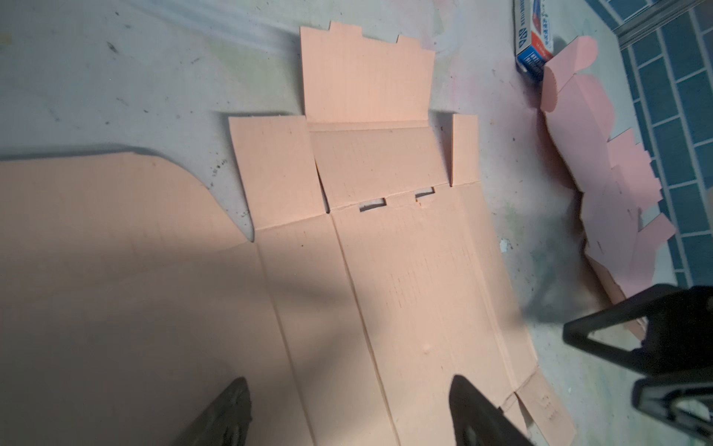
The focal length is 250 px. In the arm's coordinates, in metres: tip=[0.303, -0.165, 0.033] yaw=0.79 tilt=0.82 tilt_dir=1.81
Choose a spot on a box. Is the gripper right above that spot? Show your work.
Box: at (533, 33)
Going straight down, the gripper lands at: (316, 372)
Gap right in the picture: about 0.221 m
Gap up in the picture: about 0.283 m
Picture right, in the arm's axes = (cos(yaw), sin(yaw)) = (cos(0.79), sin(0.79)) = (0.704, 0.710)
Picture up, in the arm's axes = (-sin(yaw), cos(yaw)) = (-0.710, 0.704)
Move = gap right * picture right + gap up * picture up = 0.221 * (0.704, 0.710) + 0.283 * (-0.710, 0.704) = (-0.045, 0.356) m
New position = tip + move = (0.303, -0.165) + (-0.045, 0.356) = (0.258, 0.191) m
Length of the move = sqrt((-0.045)^2 + 0.356^2) = 0.359 m
Lined up (within 0.02 m)? 0.359 >= 0.02, so no
